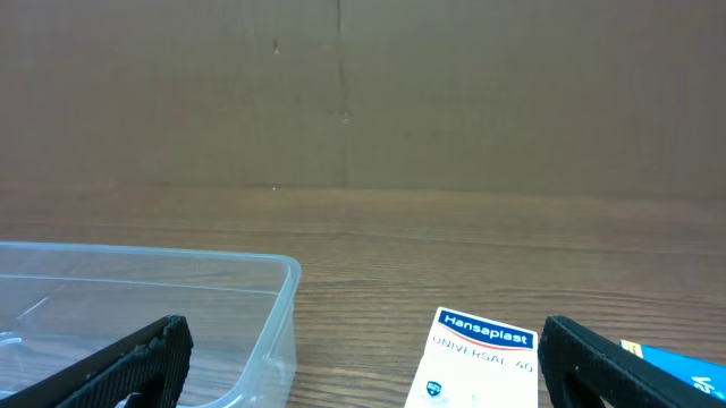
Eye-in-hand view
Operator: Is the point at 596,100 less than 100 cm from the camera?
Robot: yes
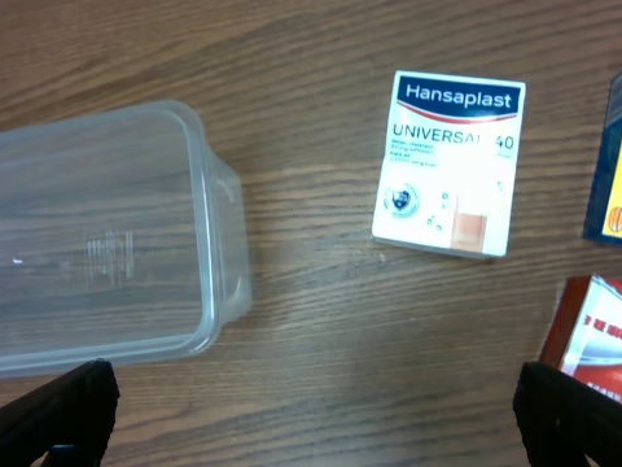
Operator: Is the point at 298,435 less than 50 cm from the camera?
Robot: yes
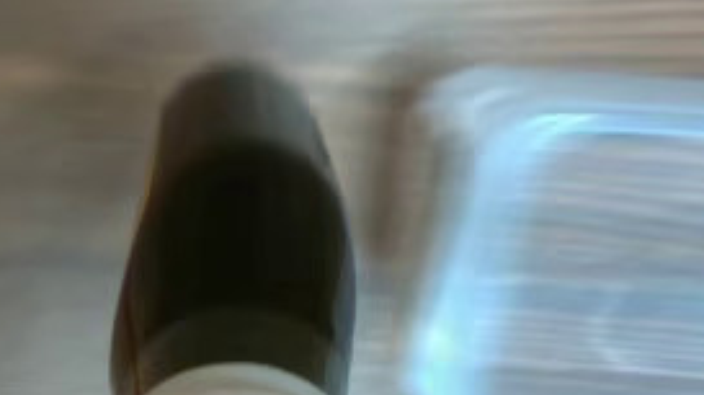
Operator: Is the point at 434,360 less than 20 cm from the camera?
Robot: no
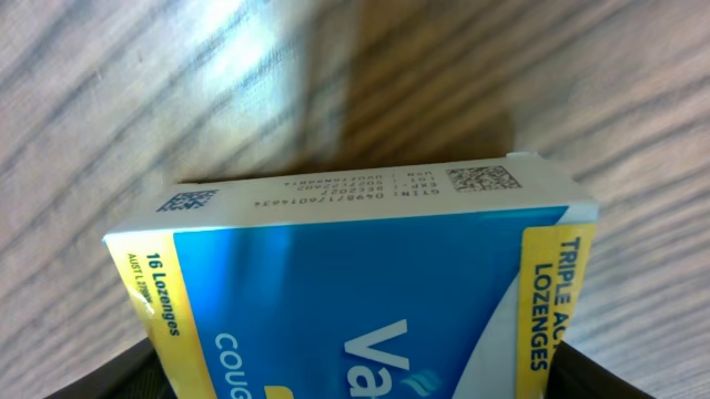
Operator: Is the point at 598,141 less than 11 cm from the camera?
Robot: yes
